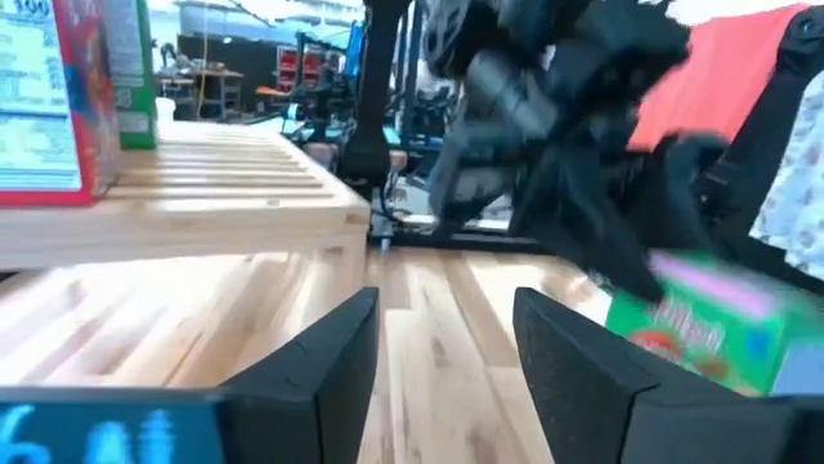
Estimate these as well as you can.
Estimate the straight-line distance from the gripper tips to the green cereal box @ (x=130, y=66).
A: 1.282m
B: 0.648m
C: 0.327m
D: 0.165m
C
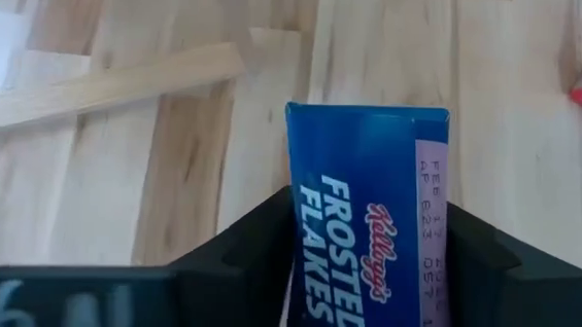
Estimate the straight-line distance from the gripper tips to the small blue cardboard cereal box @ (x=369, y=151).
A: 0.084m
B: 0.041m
B
